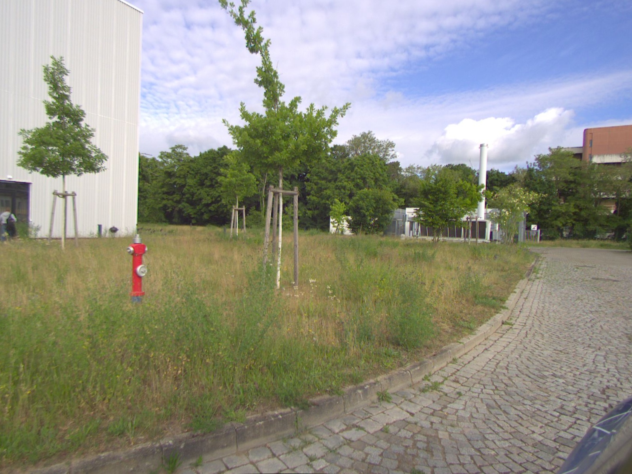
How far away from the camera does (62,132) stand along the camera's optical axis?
483 inches

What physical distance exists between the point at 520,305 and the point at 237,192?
14.2 meters

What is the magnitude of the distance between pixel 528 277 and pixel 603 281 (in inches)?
94.0

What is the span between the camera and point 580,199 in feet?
197

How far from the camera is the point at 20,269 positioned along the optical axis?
26.9 feet

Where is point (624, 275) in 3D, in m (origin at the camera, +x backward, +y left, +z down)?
(-14.86, -11.02, 1.34)

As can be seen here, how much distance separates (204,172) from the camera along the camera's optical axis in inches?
2990

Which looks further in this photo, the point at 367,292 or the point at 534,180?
the point at 534,180

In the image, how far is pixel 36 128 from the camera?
12666 millimetres

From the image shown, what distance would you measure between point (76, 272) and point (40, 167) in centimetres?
628

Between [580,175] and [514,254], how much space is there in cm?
5546

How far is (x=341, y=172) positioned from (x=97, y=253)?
183ft

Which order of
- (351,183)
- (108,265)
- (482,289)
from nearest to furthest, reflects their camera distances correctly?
(482,289) → (108,265) → (351,183)

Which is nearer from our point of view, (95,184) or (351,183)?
(95,184)

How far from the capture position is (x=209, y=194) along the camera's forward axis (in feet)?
243

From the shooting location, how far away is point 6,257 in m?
9.30

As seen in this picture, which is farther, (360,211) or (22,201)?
(360,211)

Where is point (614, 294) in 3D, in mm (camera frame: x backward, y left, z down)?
(-10089, -7253, 1349)

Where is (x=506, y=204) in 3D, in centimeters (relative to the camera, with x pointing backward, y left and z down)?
(-2552, -1197, -201)

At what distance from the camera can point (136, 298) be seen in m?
6.26

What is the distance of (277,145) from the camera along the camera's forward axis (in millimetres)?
7828

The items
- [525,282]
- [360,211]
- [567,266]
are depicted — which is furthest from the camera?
[360,211]

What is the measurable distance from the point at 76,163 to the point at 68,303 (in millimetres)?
9393
